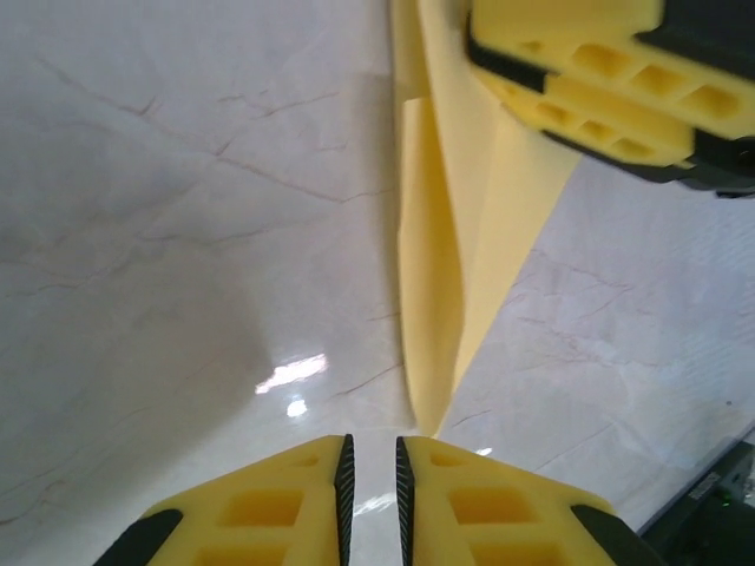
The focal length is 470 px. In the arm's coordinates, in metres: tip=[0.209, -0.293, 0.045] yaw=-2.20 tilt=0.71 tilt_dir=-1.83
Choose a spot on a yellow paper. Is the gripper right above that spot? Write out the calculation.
Yellow paper: pixel (484, 179)
Going straight down, the gripper lands at: (302, 408)
Error right in the image ≈ 0.059 m
Error up in the image ≈ 0.054 m
Image right, in the arm's axes = (cos(yaw), sin(yaw)) = (cos(-2.20), sin(-2.20)) = (-0.589, -0.808)
Image up, in the arm's axes = (-sin(yaw), cos(yaw)) = (0.808, -0.589)
Move = error right × image right + error up × image up = 0.059 × (-0.589, -0.808) + 0.054 × (0.808, -0.589) = (0.009, -0.079) m
Goal = tip + move = (0.209, -0.293) + (0.009, -0.079) = (0.218, -0.372) m
Length of the move = √(0.009² + (-0.079)²) = 0.080 m
Lined up (within 0.02 m)? 0.080 ≥ 0.02, so no
